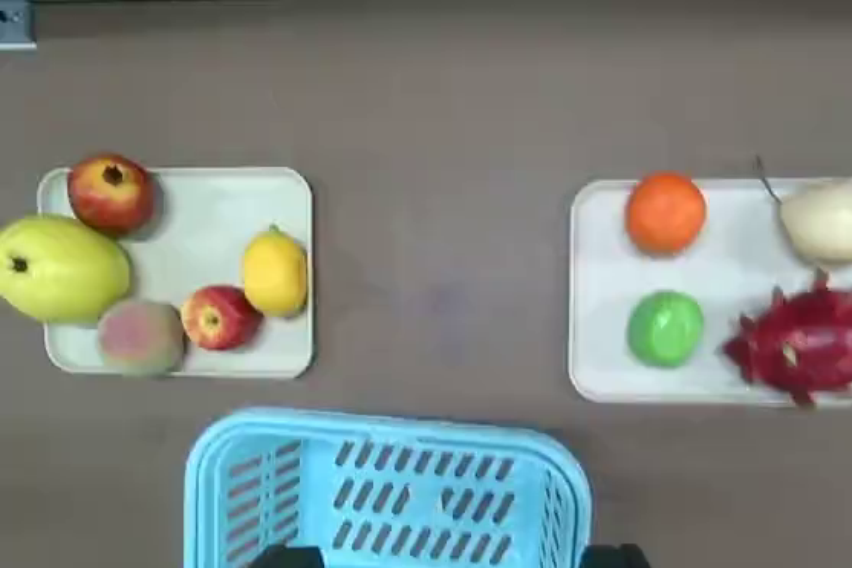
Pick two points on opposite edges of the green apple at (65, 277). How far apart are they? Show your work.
Actual size ≈ 10.3 cm
Endpoints: (65, 218), (65, 322)
Apparent size = 322 - 218 = 104 px
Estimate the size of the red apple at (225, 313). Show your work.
Actual size ≈ 6.8 cm
Endpoints: (191, 341), (245, 298)
Apparent size = √((245 - 191)² + (341 - 298)²) = 69 px
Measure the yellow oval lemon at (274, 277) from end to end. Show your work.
Actual size ≈ 8.9 cm
Endpoints: (274, 227), (274, 316)
Apparent size = 316 - 227 = 89 px
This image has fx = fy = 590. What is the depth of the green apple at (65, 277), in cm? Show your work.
Distance = focal length × actual size / apparent size = 590 × 10.3 / 104 = 58.4 cm
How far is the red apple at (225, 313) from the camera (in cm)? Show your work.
Distance = focal length × actual size / apparent size = 590 × 6.8 / 69 = 58.1 cm
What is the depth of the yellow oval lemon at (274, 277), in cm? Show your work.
Distance = focal length × actual size / apparent size = 590 × 8.9 / 89 = 59.0 cm
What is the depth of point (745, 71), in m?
0.570
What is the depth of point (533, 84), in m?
0.588
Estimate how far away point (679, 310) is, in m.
0.533
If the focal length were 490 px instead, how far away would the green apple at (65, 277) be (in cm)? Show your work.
Distance = focal length × actual size / apparent size = 490 × 10.3 / 104 = 48.5 cm
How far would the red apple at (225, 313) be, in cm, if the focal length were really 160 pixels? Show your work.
Distance = focal length × actual size / apparent size = 160 × 6.8 / 69 = 15.8 cm
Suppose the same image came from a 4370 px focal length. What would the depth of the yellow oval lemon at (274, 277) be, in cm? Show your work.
Distance = focal length × actual size / apparent size = 4370 × 8.9 / 89 = 437.0 cm
